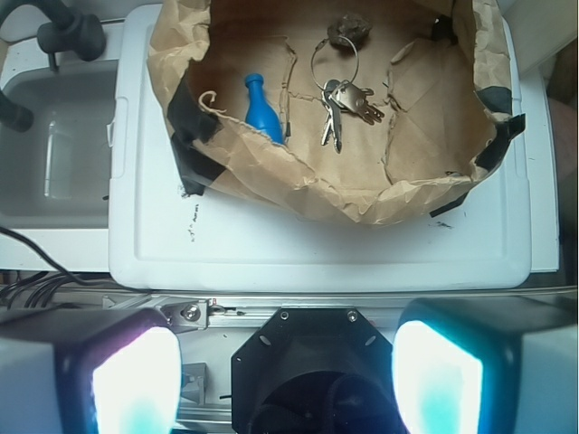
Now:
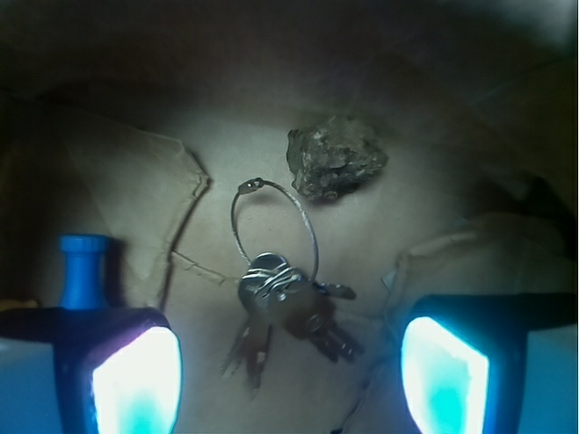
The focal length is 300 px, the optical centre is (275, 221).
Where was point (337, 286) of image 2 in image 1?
[364, 89]
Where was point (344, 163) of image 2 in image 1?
[357, 25]
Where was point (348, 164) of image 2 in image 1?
[358, 26]
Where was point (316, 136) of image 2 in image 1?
[344, 17]
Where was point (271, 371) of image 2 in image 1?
[345, 134]
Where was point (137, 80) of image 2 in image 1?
[254, 18]
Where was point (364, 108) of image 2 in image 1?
[357, 11]
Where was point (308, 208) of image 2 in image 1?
[342, 60]
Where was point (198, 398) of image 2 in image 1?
[314, 157]
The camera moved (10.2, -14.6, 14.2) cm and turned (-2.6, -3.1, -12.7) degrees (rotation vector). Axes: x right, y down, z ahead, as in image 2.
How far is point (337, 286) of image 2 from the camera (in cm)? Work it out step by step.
In image 1: (364, 89)
Lens distortion: small
With the camera's turn undone = (364, 89) rotated by (2.6, 3.1, 12.7) degrees = (414, 95)
Parallax in y = 95 − 286 = -191 px
Pixels from centre = 95 − 221 = -126 px
Depth = (focal length × move down − pixels from centre × move ahead) ÷ parallax = (300 × (-14.6) − (-126) × 14.2) ÷ (-191) = (-4380 − (-1789.2)) ÷ (-191) = -2590.8 ÷ (-191) = 13.6 cm
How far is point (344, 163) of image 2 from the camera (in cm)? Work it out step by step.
In image 1: (357, 25)
Lens distortion: too large to triangulate
Depth by eye ≈ 10.5 cm
